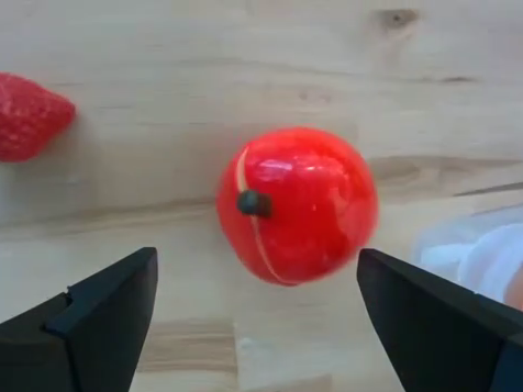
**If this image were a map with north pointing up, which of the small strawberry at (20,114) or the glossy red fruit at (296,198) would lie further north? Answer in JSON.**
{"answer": "the small strawberry"}

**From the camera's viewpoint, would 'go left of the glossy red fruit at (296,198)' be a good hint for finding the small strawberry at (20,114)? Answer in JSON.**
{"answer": "yes"}

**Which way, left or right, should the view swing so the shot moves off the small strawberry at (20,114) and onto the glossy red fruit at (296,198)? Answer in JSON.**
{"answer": "right"}

